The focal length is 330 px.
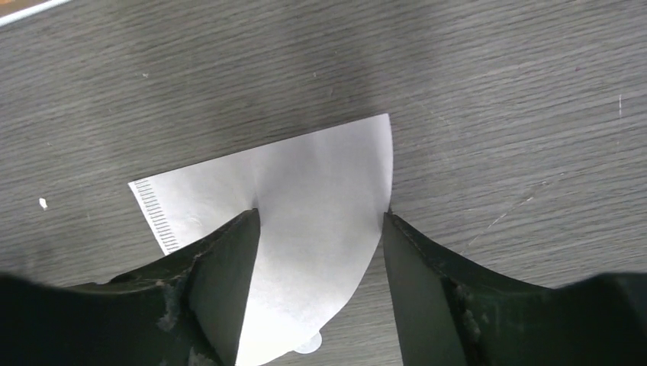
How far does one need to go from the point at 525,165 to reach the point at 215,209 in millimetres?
140

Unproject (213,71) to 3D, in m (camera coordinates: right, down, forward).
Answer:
(-0.046, -0.046, 0.135)

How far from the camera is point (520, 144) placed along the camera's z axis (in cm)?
14.0

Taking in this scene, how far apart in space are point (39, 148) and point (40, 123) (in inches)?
0.47

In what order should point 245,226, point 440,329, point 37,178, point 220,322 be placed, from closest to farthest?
point 440,329
point 220,322
point 245,226
point 37,178

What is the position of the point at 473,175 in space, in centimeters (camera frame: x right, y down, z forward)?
(6.5, -0.4, 14.5)

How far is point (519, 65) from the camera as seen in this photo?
0.130m

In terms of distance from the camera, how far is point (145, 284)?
0.223 ft

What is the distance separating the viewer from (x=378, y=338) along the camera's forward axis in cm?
17.3

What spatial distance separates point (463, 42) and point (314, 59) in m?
0.059

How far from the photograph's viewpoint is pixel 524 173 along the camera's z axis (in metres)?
0.144

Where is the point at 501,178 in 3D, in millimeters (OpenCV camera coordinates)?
(78, -2, 145)

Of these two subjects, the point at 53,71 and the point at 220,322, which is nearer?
the point at 220,322

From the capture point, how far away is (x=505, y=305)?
0.050m

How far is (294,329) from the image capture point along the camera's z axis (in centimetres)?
17.3

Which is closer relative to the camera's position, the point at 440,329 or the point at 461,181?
the point at 440,329

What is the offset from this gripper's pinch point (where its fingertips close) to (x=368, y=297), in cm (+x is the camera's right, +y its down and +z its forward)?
(2.5, 4.0, 1.6)

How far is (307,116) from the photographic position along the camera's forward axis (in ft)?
0.457

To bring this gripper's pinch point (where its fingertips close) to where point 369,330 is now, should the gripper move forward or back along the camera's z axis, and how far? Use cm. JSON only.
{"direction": "forward", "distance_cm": 2.2}

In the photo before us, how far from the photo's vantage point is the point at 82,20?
5.14 inches

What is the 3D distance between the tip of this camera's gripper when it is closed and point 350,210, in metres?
0.016

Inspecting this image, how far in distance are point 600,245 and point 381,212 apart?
10.5cm

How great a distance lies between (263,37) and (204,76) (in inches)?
1.16

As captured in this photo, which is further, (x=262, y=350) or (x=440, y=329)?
(x=262, y=350)

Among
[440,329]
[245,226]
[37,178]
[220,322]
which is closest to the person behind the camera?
[440,329]

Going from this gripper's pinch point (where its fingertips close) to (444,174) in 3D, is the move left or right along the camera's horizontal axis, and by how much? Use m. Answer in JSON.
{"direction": "right", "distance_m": 0.055}

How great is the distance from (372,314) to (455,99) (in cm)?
11.1
